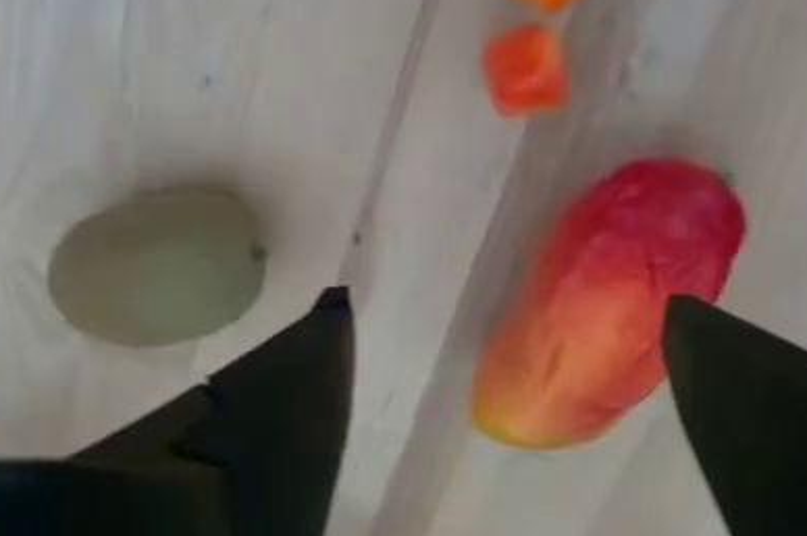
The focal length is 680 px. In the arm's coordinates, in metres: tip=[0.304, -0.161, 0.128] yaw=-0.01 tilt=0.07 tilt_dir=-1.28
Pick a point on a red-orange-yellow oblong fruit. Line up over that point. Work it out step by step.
Red-orange-yellow oblong fruit: pixel (606, 300)
Going straight down, the gripper lands at: (467, 103)
Gap right in the image ≈ 0.040 m
Gap up in the image ≈ -0.049 m
Image right, in the arm's axes = (cos(yaw), sin(yaw)) = (cos(-0.01), sin(-0.01)) = (1.000, -0.010)
Image up, in the arm's axes = (-sin(yaw), cos(yaw)) = (0.010, 1.000)
Move = gap right × image right + gap up × image up = 0.040 × (1.000, -0.010) + (-0.049) × (0.010, 1.000) = (0.040, -0.049) m
New position = tip + move = (0.304, -0.161) + (0.040, -0.049) = (0.344, -0.210) m
Length of the move = √(0.040² + (-0.049)²) = 0.063 m
Lined up to begin with (within 0.02 m)? 0.063 ≥ 0.02, so no
